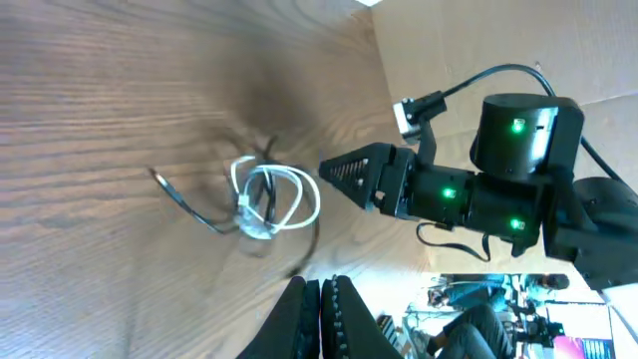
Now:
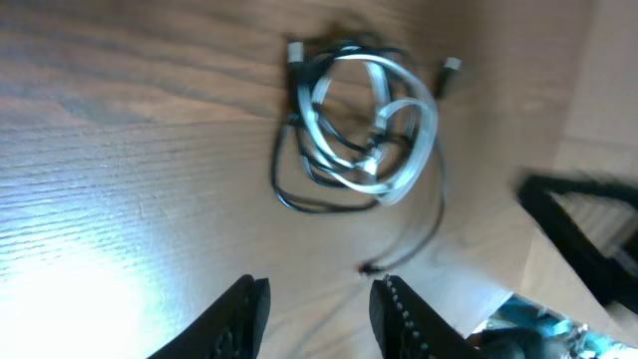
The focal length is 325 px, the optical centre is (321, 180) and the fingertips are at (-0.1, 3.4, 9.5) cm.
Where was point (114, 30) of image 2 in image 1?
[60, 175]
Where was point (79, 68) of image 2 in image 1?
[45, 200]
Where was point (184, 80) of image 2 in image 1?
[108, 189]
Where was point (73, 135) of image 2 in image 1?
[49, 239]
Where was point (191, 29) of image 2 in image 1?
[105, 161]
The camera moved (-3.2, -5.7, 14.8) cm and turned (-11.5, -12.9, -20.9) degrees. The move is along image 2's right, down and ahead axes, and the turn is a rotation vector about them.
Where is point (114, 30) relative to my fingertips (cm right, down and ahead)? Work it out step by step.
In image 1: (60, 175)
Lens distortion: small
Without the rotation = (60, 175) rotated by (11.5, 12.9, 20.9) degrees = (181, 42)
Parallax in x = 181 - 114 = 67 px
Pixels from centre = 181 - 321 = -140 px
Depth = (focal length × move right - pixels from centre × move ahead) / parallax = (325 × (-3.2) - (-140) × 14.8) / 67 = (-1040 - (-2072)) / 67 = 1032 / 67 = 15.4 cm
Right of the camera ≈ -10.0 cm
Down from the camera ≈ -7.2 cm
Offset = (right, down, depth) - fingertips = (-10.0, -7.2, 15.4) - (-0.1, 3.4, 9.5) = (-9.9, -10.6, 5.9) cm
Would closing now pinch that exact spot? no
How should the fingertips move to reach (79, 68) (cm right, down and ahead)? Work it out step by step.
In image 1: (45, 200)
Lens distortion: small
Without the rotation = (45, 200) rotated by (11.5, 12.9, 20.9) degrees = (165, 60)
Parallax in x = 165 - 79 = 86 px
Pixels from centre = 165 - 321 = -156 px
Depth = (focal length × move right - pixels from centre × move ahead) / parallax = (325 × (-3.2) - (-156) × 14.8) / 86 = (-1040 - (-2308.8)) / 86 = 1268.8 / 86 = 14.8 cm
Right of the camera ≈ -11.2 cm
Down from the camera ≈ -5.2 cm
Offset = (right, down, depth) - fingertips = (-11.2, -5.2, 14.8) - (-0.1, 3.4, 9.5) = (-11.1, -8.6, 5.3) cm
Would closing now pinch that exact spot? no
